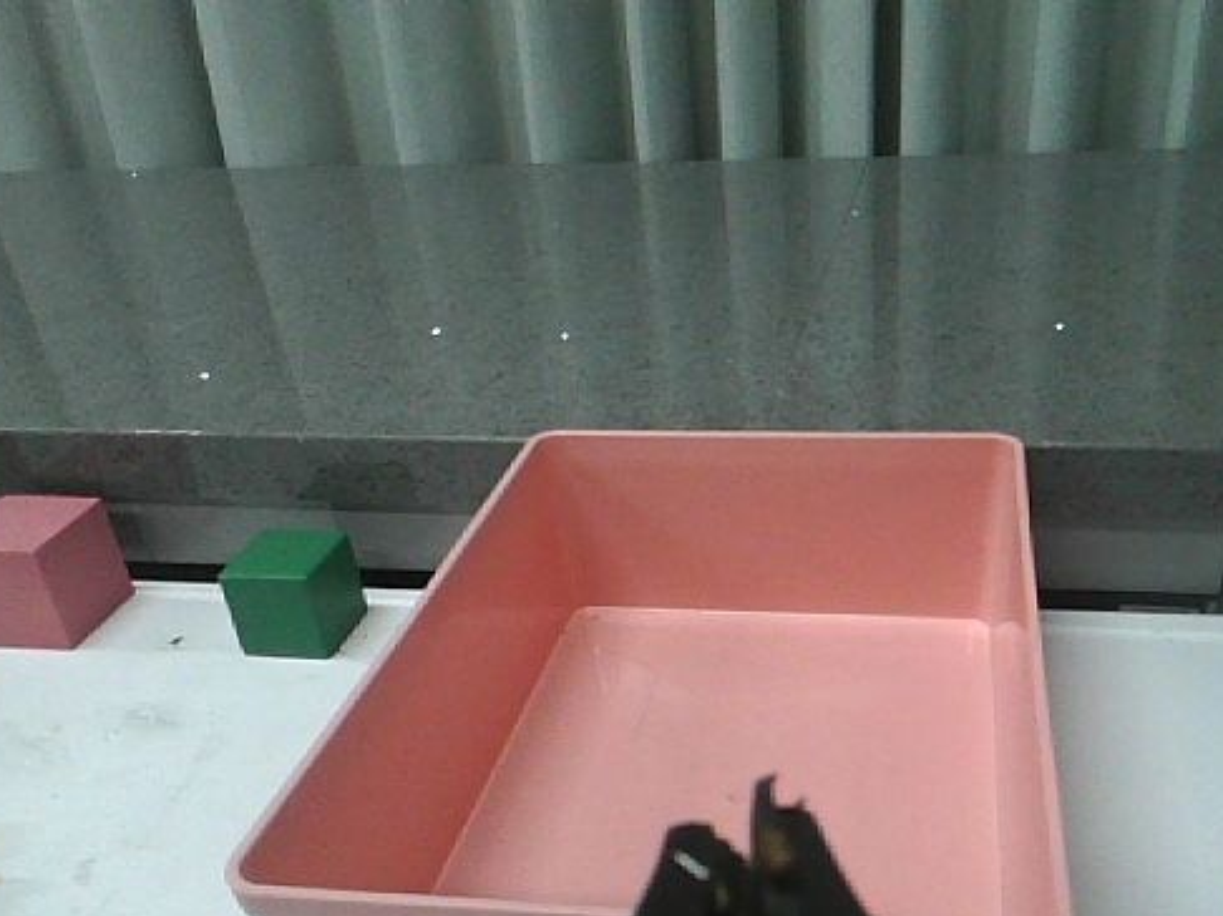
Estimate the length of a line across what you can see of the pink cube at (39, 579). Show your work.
Real size ≈ 9.2 cm
Opposite edges: (3, 500), (72, 648)
Apparent size = √((72 - 3)² + (648 - 500)²) = 163 px
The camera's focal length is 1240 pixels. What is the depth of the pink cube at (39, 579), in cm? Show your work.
Distance = focal length · real size / apparent size = 1240 · 9.2 / 163 = 70.0 cm
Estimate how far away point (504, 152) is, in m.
1.259
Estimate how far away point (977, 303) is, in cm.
78.5
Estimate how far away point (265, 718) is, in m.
0.602
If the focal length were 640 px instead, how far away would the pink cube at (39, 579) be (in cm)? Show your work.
Distance = focal length · real size / apparent size = 640 · 9.2 / 163 = 36.1 cm
